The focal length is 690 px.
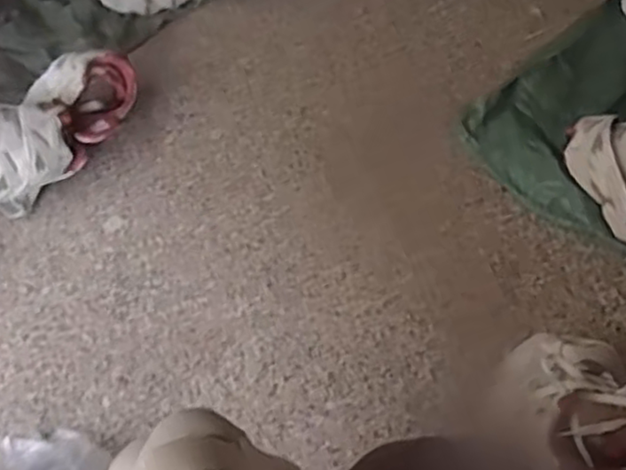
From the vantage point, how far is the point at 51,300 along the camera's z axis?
1120 mm

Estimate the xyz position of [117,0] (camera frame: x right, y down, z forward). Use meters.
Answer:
(-0.425, -0.510, 1.483)

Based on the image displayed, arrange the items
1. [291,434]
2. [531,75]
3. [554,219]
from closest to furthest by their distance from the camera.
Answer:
[291,434], [554,219], [531,75]

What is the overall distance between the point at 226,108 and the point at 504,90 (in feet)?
1.72

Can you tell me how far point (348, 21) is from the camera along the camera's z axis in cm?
143.4

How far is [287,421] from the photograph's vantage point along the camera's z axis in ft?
3.23

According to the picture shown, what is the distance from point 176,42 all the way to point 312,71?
1.036ft

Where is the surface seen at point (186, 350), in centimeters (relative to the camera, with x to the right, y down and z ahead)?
(-18.9, 17.2, 105.4)

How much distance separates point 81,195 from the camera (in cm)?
124.6

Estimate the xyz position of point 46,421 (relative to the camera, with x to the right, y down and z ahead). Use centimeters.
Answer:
(-38.0, 26.5, 101.1)

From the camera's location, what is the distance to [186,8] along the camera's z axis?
1.51 meters

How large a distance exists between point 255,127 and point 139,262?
1.111 ft

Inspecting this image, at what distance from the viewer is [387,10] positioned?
1.44 meters

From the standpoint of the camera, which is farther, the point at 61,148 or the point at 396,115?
the point at 396,115

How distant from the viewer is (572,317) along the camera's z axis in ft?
3.38

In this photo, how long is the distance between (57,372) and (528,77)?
94.8 cm

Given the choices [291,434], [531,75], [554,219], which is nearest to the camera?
[291,434]

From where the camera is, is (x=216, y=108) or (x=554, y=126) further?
(x=216, y=108)

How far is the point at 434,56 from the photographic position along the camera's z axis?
135.7cm

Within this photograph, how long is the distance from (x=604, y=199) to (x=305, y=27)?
0.72m

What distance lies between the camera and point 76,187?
1253 millimetres

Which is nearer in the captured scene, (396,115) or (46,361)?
(46,361)

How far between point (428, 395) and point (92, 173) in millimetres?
718
